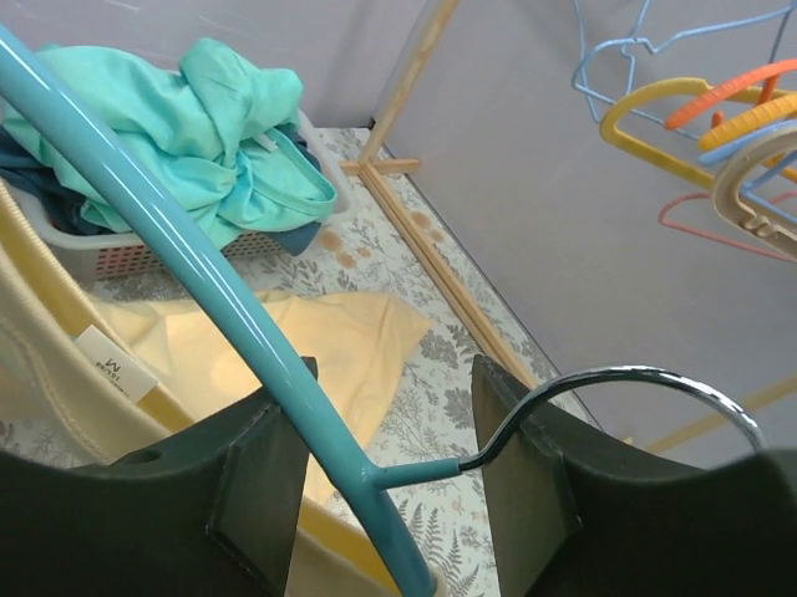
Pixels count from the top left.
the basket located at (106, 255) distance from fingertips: 0.421 m
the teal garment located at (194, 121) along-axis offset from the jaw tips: 0.315 m
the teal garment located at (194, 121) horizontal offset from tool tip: left: 0.179 m
